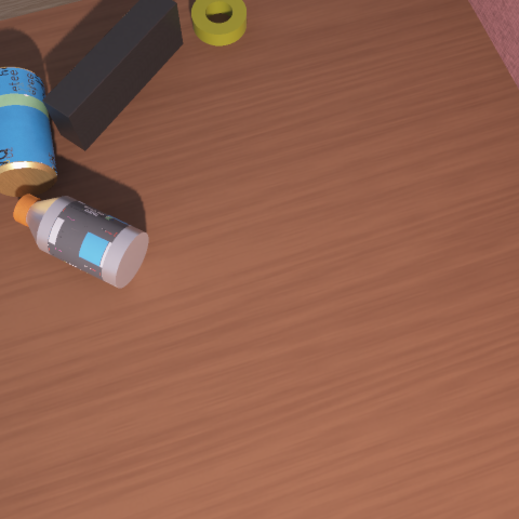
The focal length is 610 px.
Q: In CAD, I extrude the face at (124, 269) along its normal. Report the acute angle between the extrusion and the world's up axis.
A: 90 deg.
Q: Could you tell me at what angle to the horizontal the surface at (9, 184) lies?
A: 90 deg.
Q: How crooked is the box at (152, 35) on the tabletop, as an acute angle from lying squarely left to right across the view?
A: 55 deg.
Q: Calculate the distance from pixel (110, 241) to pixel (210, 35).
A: 28.8 cm.
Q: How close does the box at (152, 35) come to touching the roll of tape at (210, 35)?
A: 2.0 cm.
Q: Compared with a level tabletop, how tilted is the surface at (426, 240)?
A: 0 deg.
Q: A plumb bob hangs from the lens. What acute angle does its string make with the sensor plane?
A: 70 deg.
